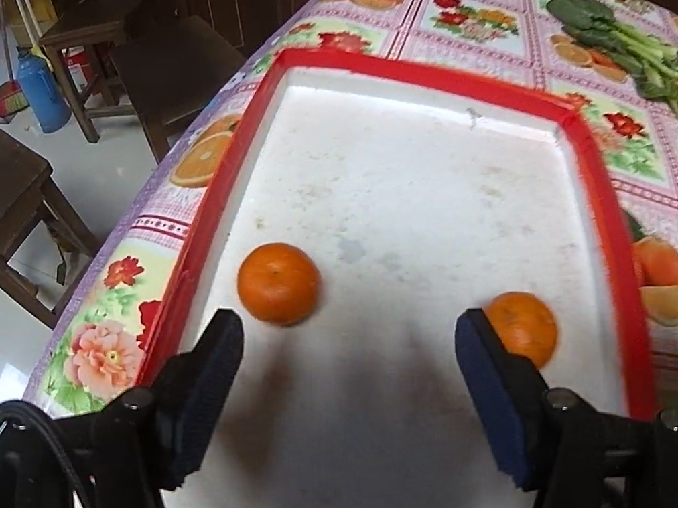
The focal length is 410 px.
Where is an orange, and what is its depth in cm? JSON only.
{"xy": [276, 275], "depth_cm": 15.6}
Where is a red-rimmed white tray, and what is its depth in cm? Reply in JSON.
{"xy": [350, 486], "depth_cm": 13.1}
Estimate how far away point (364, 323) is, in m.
0.17
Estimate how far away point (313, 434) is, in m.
0.14
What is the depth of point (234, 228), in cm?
19.9
